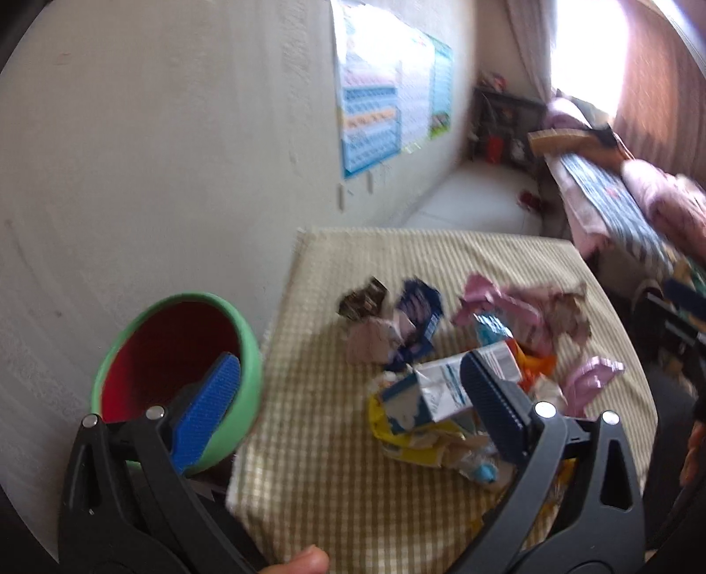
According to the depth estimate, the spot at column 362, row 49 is 61.0cm from the camera.
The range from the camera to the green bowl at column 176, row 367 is 33.3cm.
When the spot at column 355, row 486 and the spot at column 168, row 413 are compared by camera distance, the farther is the spot at column 355, row 486.
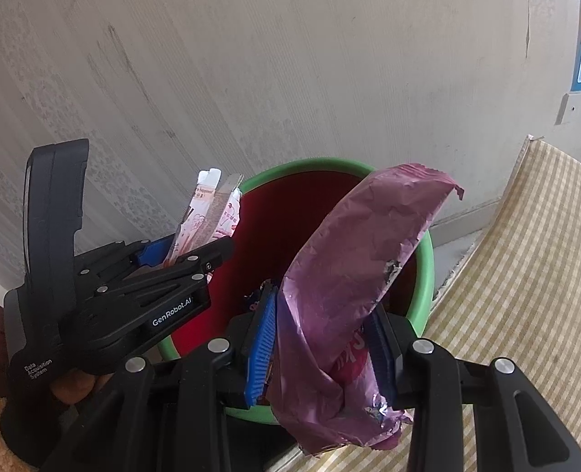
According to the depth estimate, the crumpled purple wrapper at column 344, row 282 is 10.0cm from the camera.
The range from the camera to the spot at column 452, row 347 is 16.3cm.
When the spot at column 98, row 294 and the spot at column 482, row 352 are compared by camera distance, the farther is the spot at column 482, row 352.
